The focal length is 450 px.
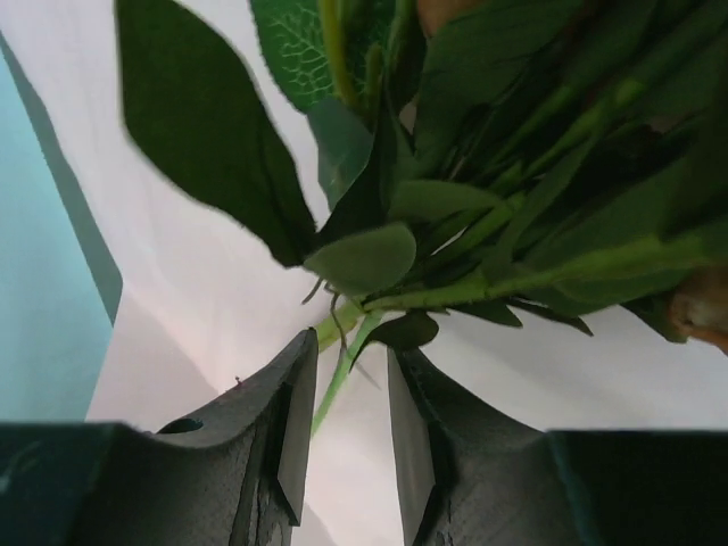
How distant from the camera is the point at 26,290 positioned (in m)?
0.420

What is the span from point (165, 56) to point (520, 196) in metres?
0.060

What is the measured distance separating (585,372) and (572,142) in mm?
89

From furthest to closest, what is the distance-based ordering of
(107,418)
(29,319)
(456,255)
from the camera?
1. (29,319)
2. (107,418)
3. (456,255)

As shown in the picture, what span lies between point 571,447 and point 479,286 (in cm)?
5.2

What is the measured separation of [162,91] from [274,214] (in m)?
0.029

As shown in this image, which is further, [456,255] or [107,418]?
[107,418]

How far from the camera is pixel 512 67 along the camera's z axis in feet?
0.206

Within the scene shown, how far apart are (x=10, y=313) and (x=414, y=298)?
473 mm

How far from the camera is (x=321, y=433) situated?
27.0 centimetres

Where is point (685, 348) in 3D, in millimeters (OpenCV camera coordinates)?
(82, 18, 112)

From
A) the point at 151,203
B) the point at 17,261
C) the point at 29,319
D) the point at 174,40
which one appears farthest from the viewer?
the point at 29,319

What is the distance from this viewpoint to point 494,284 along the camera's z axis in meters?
0.080

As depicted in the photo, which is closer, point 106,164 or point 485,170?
point 485,170

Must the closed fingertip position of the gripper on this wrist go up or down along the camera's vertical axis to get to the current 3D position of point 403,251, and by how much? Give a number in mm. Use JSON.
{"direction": "up", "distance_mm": 25}

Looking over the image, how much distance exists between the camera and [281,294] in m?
0.220

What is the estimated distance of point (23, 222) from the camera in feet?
1.282

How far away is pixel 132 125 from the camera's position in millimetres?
65

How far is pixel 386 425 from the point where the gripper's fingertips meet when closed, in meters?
0.088

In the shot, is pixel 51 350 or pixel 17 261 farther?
pixel 51 350

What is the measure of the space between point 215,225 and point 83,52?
0.374 ft

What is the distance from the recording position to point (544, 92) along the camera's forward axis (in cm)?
6.8

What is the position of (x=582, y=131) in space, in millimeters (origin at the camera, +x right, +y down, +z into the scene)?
(33, -22, 66)

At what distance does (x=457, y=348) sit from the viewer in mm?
162

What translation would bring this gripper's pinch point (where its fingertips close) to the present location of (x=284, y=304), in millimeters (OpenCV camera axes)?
(-35, -7, 73)

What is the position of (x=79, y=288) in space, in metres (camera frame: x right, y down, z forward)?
(-0.294, 0.012, 0.456)

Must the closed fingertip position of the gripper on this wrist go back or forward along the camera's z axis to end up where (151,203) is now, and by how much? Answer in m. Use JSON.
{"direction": "forward", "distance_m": 0.113}
